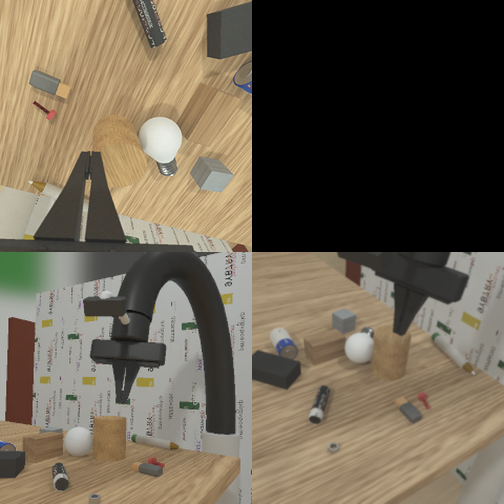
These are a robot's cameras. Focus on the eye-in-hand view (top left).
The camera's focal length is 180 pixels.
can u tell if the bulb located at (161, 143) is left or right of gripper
Right!
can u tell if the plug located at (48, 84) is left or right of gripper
Left!
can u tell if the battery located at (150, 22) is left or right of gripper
Right!
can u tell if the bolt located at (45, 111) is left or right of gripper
Left!
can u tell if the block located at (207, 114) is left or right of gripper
Right!
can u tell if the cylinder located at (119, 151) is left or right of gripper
Right!
